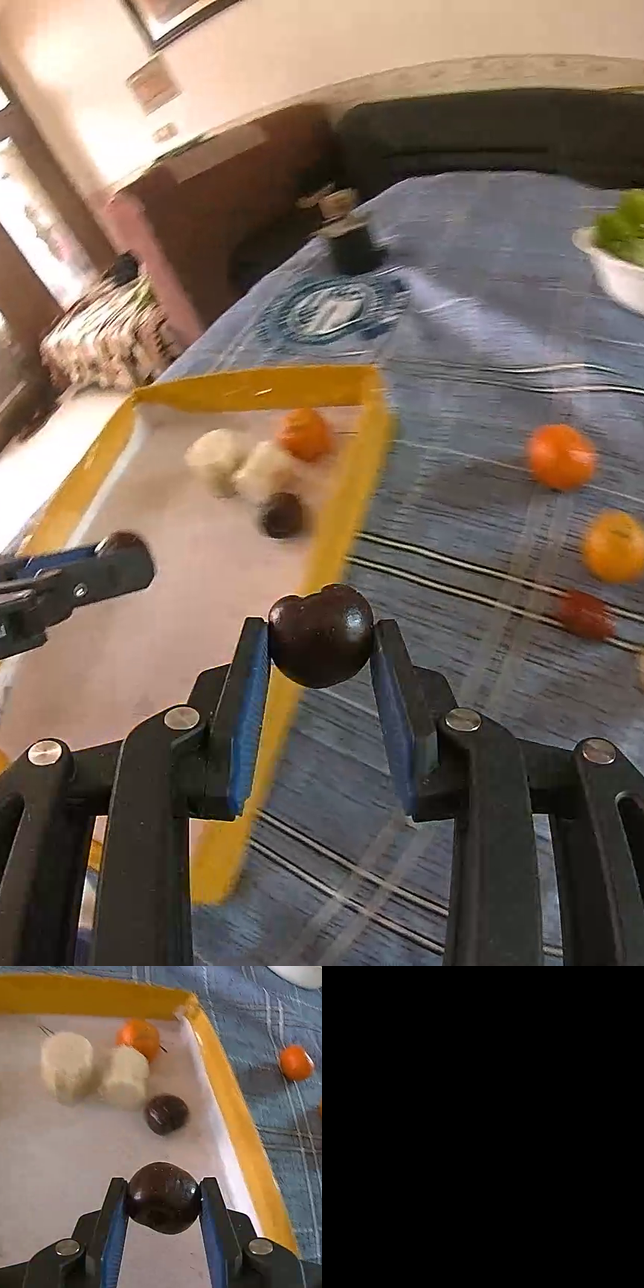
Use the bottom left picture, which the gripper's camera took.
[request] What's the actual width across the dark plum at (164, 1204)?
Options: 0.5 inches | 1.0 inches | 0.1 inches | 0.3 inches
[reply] 1.0 inches
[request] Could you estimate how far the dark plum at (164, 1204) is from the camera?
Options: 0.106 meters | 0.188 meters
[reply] 0.106 meters
